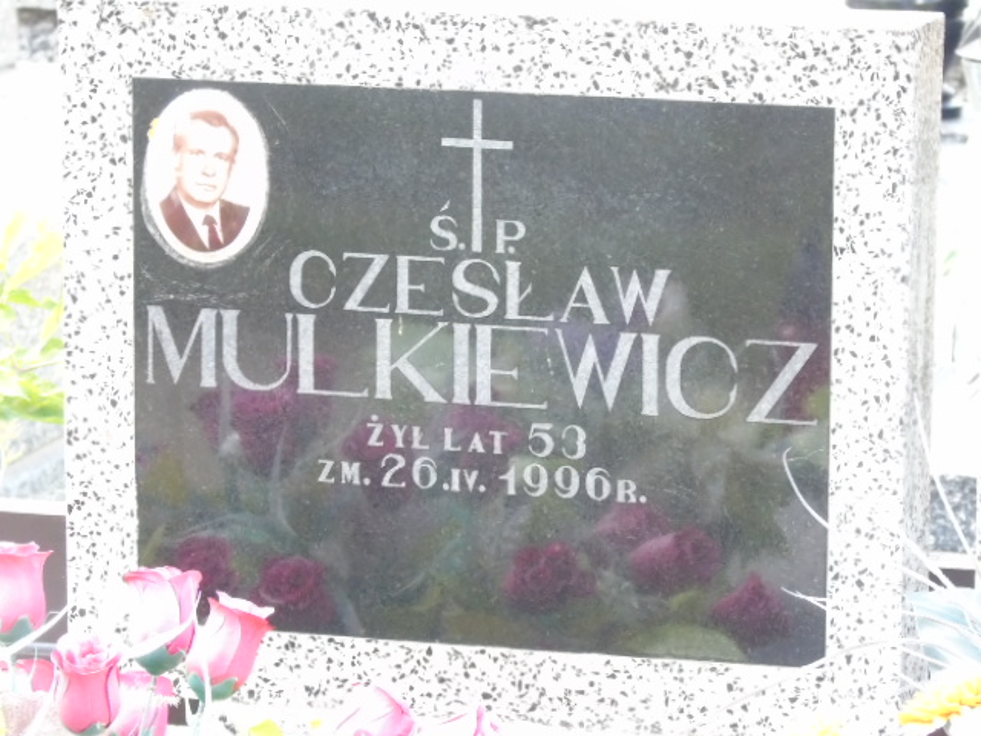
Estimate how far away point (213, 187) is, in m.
3.609
